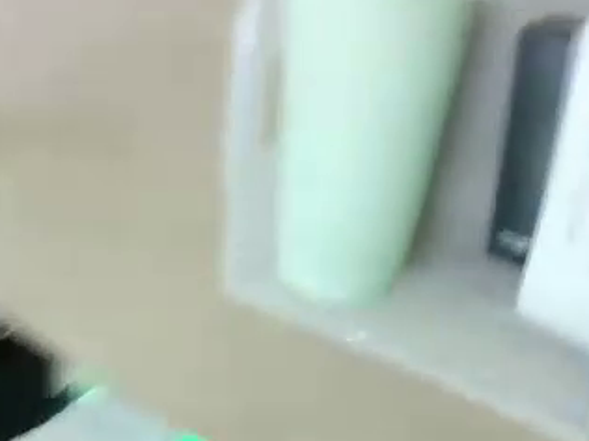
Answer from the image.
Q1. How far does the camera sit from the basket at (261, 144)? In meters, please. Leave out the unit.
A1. 0.352

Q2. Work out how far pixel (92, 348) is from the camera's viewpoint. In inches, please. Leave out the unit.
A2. 22.4

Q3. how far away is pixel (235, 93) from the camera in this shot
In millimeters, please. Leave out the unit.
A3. 336

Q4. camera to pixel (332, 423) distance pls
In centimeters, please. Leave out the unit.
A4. 43.5

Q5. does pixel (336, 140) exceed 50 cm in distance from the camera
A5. No

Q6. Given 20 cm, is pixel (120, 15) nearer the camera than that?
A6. No

